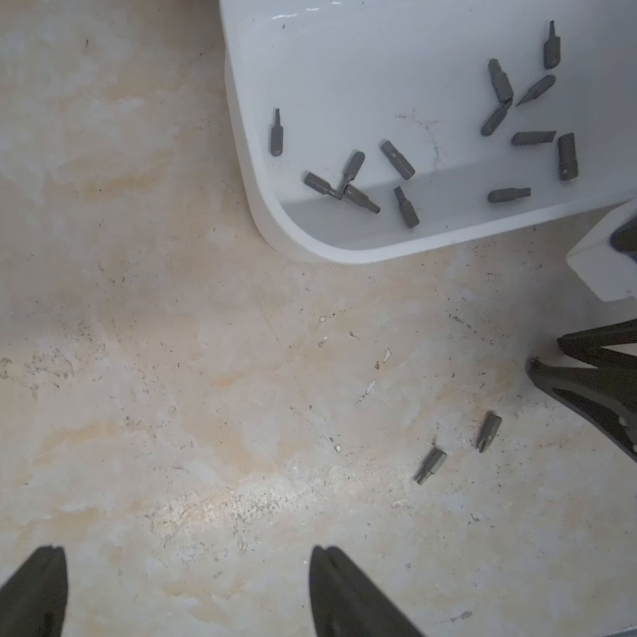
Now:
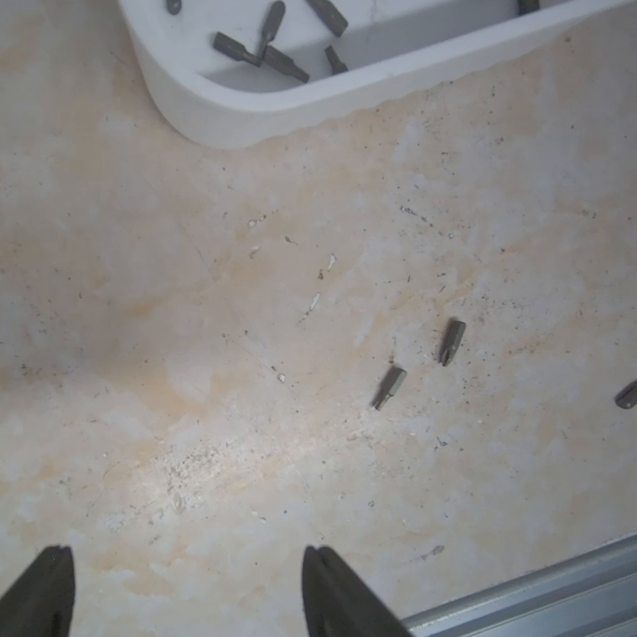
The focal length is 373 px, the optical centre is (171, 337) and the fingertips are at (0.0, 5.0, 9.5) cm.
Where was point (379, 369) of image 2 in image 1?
[423, 449]
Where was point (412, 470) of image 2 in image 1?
[447, 540]
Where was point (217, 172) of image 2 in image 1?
[298, 276]
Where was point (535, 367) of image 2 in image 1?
[563, 460]
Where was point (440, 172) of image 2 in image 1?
[485, 289]
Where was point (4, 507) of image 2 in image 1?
[98, 531]
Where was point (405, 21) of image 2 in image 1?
[462, 170]
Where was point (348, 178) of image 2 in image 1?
[406, 288]
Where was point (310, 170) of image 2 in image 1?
[374, 280]
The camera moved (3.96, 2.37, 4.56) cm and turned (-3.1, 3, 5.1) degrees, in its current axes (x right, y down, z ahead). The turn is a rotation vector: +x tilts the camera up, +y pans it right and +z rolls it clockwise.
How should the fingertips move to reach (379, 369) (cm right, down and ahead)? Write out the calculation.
In image 1: (423, 449)
Lens distortion: small, but non-square pixels can throw off triangulation
Estimated depth ≈ 20.6 cm
Right of the camera ≈ 11.5 cm
Down from the camera ≈ 1.6 cm
Offset = (right, down, depth) − fingertips = (11.5, 1.6, 20.6) − (0.0, 5.0, 9.5) = (11.5, -3.4, 11.1) cm
Between the fingers? no
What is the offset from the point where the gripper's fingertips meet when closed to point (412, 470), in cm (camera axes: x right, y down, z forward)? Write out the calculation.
In image 1: (447, 540)
Lens distortion: small, but non-square pixels can throw off triangulation
Estimated depth ≈ 21.4 cm
Right of the camera ≈ 13.8 cm
Down from the camera ≈ 7.1 cm
Offset = (right, down, depth) − fingertips = (13.8, 7.1, 21.4) − (0.0, 5.0, 9.5) = (13.8, 2.1, 11.9) cm
Between the fingers? no
